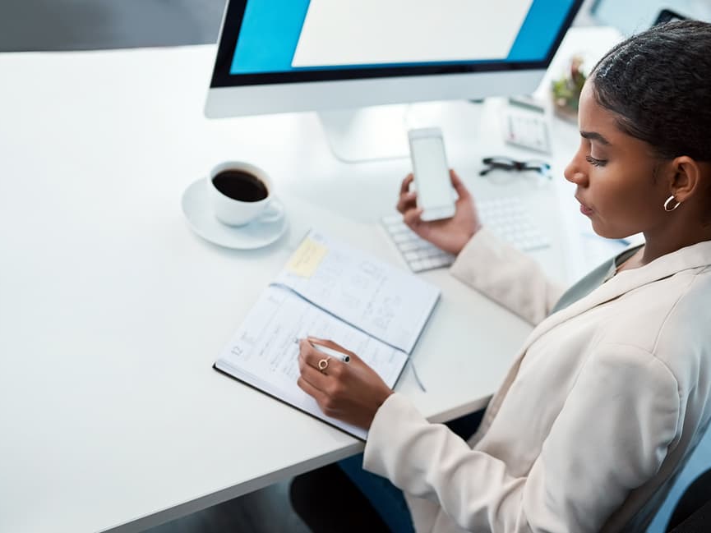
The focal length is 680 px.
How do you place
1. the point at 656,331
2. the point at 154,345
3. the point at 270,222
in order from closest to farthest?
the point at 656,331
the point at 154,345
the point at 270,222

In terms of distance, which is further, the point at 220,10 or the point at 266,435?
the point at 220,10

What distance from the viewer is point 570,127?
1.40m

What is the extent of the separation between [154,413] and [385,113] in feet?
2.45

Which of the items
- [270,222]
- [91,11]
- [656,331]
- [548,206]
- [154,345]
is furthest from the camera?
[91,11]

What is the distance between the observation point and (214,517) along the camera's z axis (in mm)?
1299

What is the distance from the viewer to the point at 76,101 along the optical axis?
41.6 inches

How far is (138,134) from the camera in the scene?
41.2 inches

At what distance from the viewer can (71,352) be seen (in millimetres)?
761

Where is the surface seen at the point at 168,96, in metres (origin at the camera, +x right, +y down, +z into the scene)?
(-0.31, -0.28, 1.13)

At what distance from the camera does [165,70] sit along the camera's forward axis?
1.18 m

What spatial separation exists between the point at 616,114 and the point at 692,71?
77 millimetres

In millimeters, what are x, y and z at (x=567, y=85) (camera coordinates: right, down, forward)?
(441, -378, 1410)

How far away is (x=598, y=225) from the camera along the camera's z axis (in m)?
0.77

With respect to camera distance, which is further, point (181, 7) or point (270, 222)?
point (181, 7)

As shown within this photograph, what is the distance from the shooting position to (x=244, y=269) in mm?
914

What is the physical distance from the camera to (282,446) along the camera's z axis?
74 cm

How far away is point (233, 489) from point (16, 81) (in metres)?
0.74

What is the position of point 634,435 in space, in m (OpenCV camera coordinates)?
(0.27, 0.16, 0.64)

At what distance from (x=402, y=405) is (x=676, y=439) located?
29cm

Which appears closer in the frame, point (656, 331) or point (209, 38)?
point (656, 331)

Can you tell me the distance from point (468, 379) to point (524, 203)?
430mm

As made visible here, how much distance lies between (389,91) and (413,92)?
0.05 m
